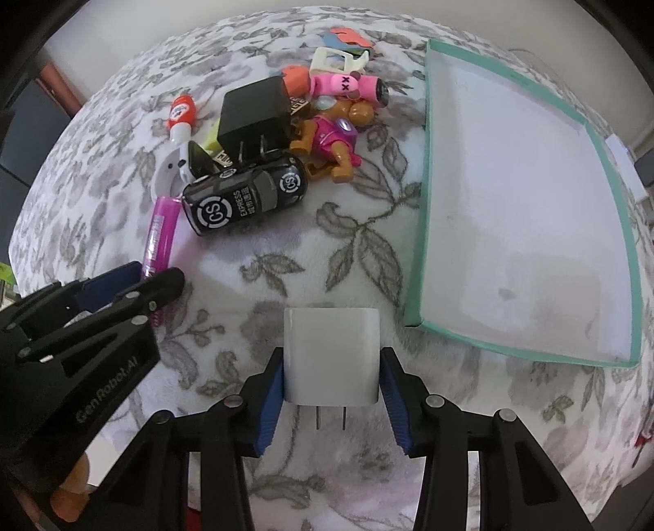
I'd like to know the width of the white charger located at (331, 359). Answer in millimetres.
Something like 40 mm.

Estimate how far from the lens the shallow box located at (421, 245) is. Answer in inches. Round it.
4 in from the camera.

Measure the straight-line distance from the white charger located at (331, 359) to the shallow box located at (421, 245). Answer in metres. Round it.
0.07 m or so.

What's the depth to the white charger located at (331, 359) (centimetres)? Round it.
Approximately 10 cm.

